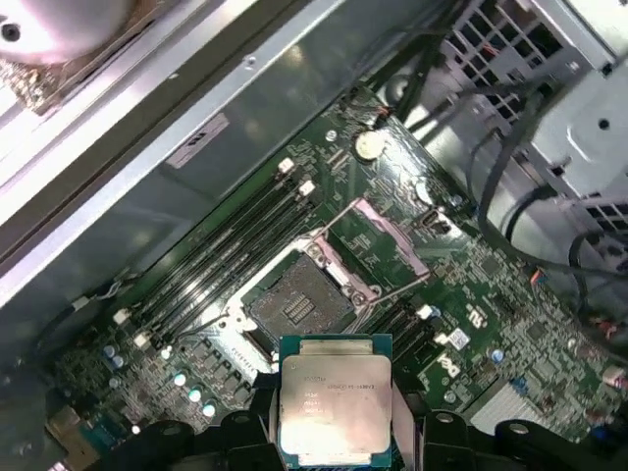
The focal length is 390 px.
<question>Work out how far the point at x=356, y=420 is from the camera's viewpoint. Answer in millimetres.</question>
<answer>150 millimetres</answer>
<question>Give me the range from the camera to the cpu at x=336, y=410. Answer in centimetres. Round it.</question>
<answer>15 centimetres</answer>
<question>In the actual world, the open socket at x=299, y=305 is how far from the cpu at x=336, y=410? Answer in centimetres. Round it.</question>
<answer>12 centimetres</answer>
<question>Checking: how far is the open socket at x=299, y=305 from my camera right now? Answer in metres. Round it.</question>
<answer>0.27 metres</answer>
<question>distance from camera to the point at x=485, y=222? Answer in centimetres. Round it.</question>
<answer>26 centimetres</answer>
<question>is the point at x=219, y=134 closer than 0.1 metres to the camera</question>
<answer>Nope</answer>
